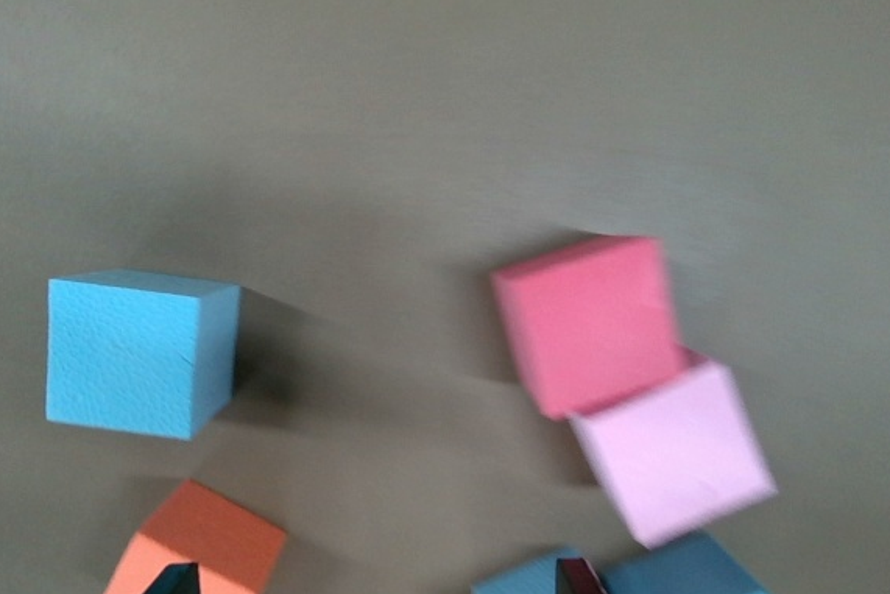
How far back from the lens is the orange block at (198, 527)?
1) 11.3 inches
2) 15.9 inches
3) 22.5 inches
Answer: 1) 11.3 inches
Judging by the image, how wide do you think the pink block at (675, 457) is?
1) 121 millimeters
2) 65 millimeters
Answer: 2) 65 millimeters
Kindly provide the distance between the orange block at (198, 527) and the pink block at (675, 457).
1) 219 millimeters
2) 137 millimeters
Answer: 1) 219 millimeters
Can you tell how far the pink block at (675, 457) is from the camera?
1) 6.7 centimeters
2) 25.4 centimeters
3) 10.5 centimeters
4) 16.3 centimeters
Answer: 2) 25.4 centimeters
